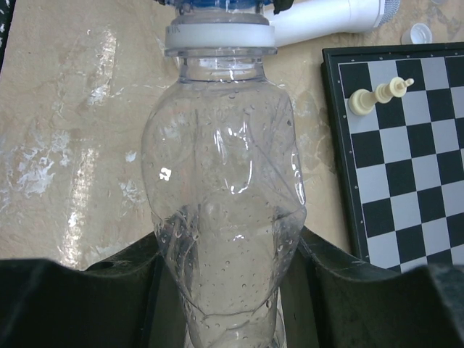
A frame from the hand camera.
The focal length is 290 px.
Query: Drawing a vertical line through the white microphone, how many of the white cap located at (205,35) and the white microphone lie strictly to its right in the picture: one or none? Return JSON.
Result: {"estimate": "none"}
Query: To group a napkin with the white microphone, which side of the photo, right or left, should it be placed on? Return JSON.
Result: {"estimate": "right"}
Query: First claim: the white cap located at (205,35) is nearer the camera than the white microphone. Second claim: the white microphone is nearer the camera than the white cap located at (205,35). Which is false, the second claim or the first claim? Return JSON.
Result: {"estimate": "the second claim"}
Query: If a photographer sorted just the bottle located at (221,170) and the white microphone into near and far layers, would the white microphone go in the background or the foreground? Return JSON.
Result: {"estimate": "the background"}
